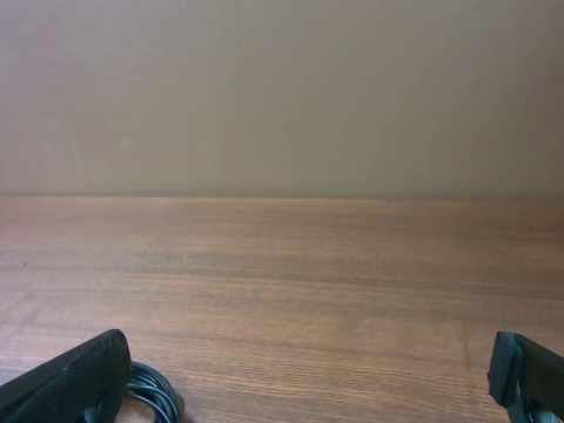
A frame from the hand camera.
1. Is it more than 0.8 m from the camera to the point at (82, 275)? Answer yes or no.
no
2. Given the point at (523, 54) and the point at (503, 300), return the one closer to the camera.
It's the point at (503, 300).
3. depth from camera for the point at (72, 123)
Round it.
About 0.70 m from the camera.
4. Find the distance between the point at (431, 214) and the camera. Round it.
I'd estimate 0.55 m.
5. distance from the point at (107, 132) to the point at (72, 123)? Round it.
Around 0.06 m, point to point.
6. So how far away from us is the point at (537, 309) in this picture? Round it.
Around 0.35 m.
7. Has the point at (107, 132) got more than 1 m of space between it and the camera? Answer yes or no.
no
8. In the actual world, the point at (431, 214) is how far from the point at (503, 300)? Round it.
0.21 m or so.
